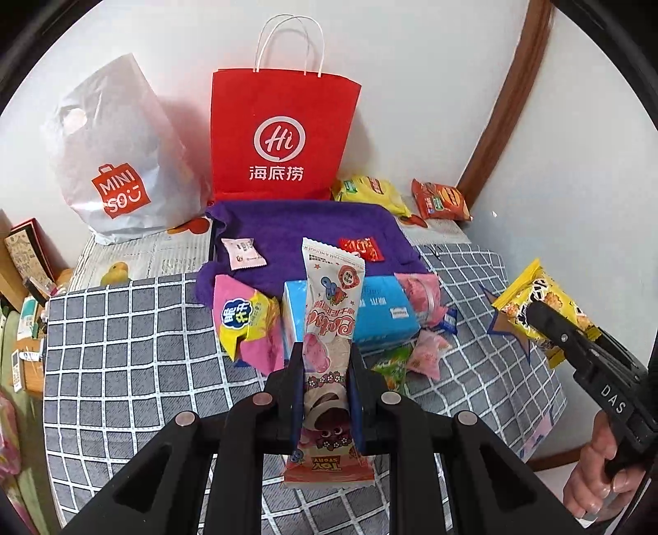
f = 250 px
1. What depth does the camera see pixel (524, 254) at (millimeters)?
Estimated at 524 millimeters.
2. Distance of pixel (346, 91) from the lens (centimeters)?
Looks like 30.8 centimeters.
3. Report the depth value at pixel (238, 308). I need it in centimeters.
25.7 centimeters from the camera.
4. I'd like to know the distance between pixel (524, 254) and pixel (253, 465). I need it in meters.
About 0.741 meters apart.
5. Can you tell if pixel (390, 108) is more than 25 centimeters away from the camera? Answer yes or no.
yes
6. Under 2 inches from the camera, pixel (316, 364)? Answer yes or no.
no
